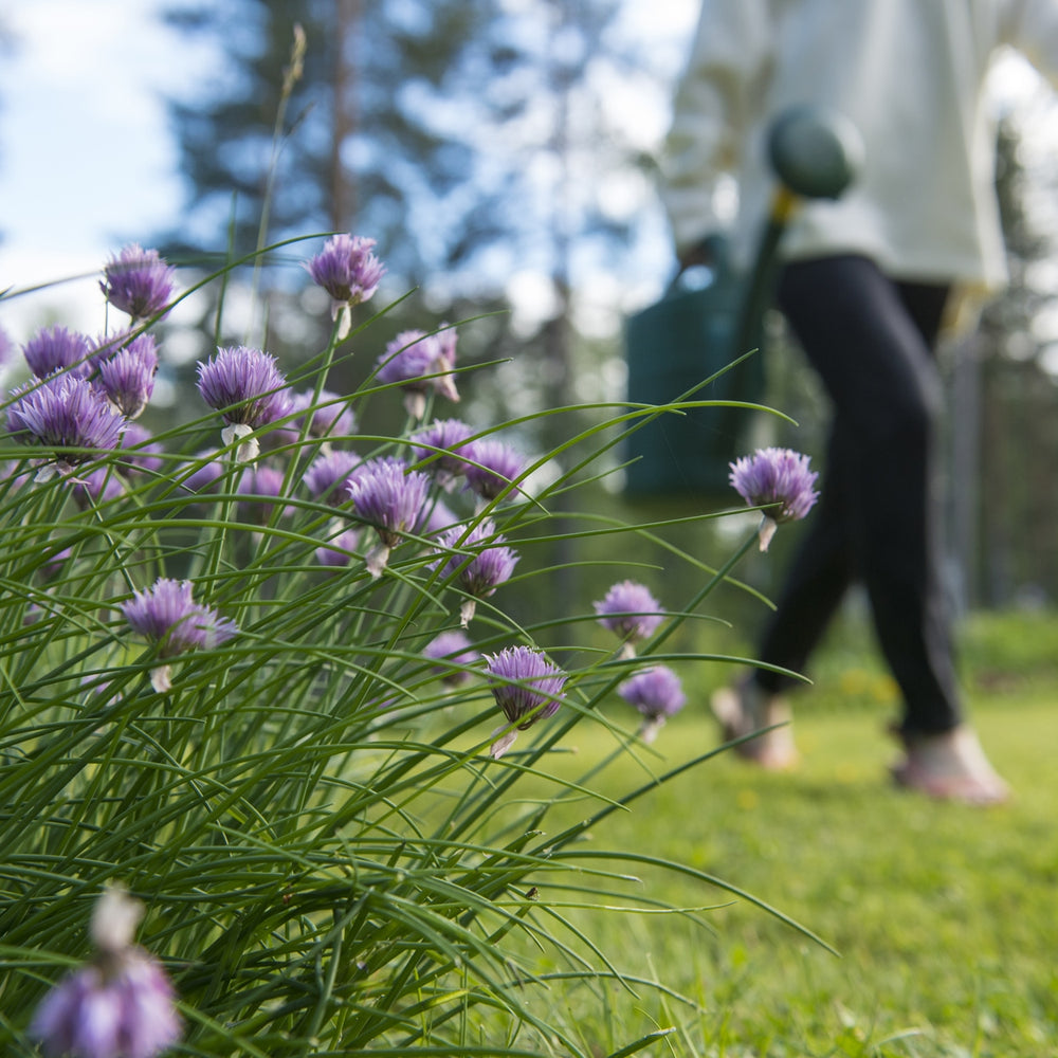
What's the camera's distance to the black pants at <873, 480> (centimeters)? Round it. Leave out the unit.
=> 239
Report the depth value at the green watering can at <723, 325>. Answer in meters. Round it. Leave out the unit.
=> 2.23
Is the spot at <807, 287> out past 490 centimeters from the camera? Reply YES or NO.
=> NO
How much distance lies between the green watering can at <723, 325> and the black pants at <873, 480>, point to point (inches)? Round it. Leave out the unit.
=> 15
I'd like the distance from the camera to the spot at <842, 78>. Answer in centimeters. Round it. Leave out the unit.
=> 246
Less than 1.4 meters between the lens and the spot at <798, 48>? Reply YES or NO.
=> NO
